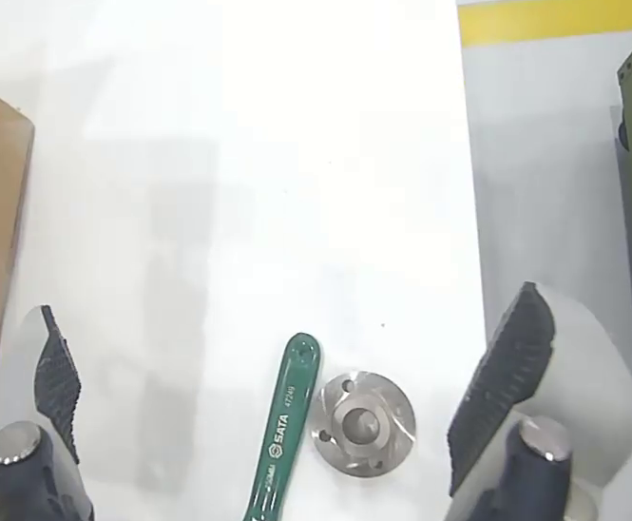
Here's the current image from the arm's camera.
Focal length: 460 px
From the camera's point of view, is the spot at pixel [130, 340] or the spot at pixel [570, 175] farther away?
The spot at pixel [570, 175].
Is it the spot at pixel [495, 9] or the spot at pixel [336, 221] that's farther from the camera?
The spot at pixel [495, 9].
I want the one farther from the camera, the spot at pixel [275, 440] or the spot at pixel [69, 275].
The spot at pixel [69, 275].
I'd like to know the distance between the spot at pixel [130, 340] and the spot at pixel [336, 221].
153 mm.
